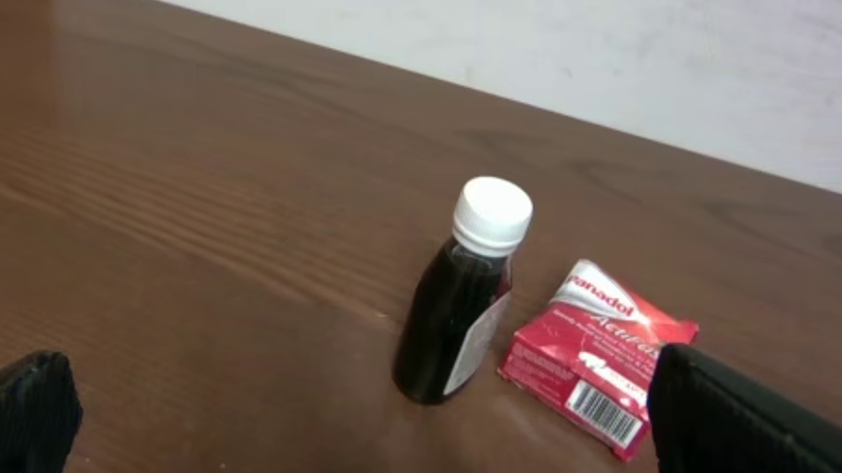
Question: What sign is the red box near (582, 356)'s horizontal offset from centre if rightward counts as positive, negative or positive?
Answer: positive

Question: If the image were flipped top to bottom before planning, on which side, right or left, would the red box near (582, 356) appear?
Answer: right

